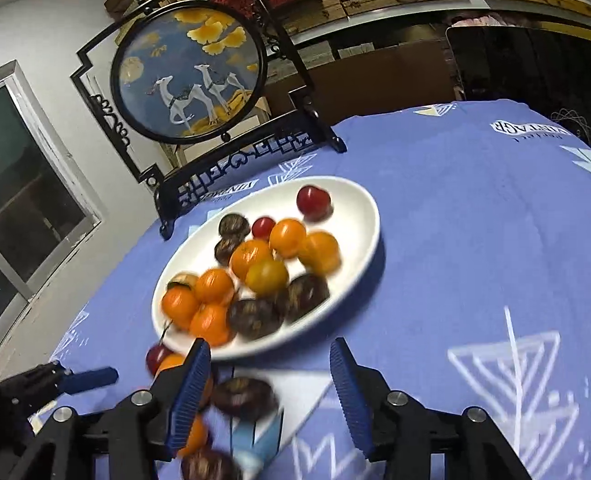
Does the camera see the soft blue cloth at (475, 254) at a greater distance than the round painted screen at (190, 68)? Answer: no
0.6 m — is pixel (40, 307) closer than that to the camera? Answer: no
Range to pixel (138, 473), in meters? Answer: 0.039 m or so.
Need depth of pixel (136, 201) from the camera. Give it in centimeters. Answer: 136.6 cm.
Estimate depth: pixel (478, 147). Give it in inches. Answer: About 13.1 in.
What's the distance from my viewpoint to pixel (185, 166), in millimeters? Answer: Maybe 535 mm.
